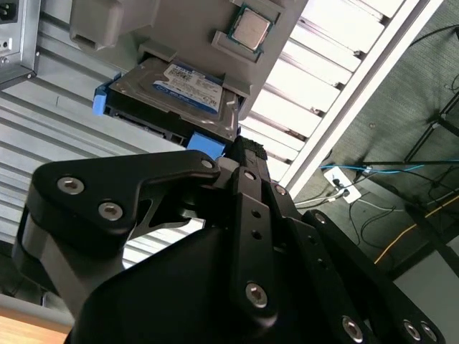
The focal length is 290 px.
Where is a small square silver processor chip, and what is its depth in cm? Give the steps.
Pixel: (251, 29)
Edges: (236, 21), (264, 37)
Span in the image = sqrt((264 - 236)^2 + (37 - 21)^2) = 32 px
Real span ≈ 3.3 cm
Distance from the camera = focal length * real span / span in the image = 290 * 3.3 / 32 = 29.9 cm
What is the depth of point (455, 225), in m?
1.46
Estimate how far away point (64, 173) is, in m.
0.07
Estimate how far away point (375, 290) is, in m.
0.09
